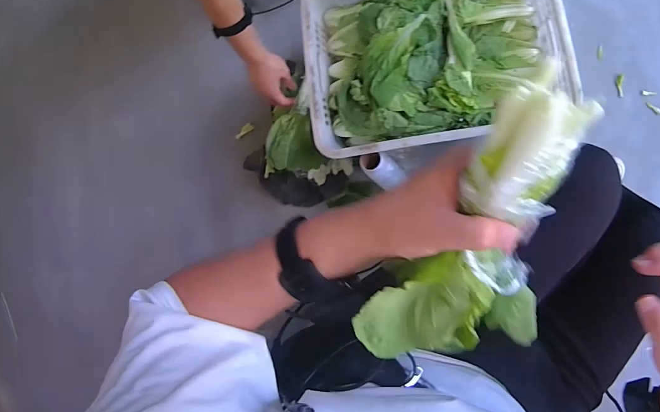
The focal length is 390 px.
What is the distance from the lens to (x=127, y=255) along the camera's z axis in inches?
51.91

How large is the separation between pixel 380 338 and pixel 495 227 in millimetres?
142

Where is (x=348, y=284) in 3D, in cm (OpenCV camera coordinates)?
(1.4, 6.9, 33.6)

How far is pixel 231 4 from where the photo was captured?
55.6cm

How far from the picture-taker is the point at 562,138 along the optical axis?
0.628 feet

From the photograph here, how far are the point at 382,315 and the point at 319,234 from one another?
3.30 inches

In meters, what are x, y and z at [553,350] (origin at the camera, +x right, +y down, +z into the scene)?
(0.280, 0.212, 0.435)

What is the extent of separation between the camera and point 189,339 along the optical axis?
0.297 meters

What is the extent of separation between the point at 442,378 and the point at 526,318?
0.504 ft

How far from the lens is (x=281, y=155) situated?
801 mm

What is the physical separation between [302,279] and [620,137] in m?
0.972

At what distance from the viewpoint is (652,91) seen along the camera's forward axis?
2.586 ft

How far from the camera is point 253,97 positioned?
1088mm

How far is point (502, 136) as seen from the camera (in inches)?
8.08

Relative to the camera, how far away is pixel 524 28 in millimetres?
709

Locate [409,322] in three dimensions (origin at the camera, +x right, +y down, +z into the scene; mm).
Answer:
(61, 99, 314)
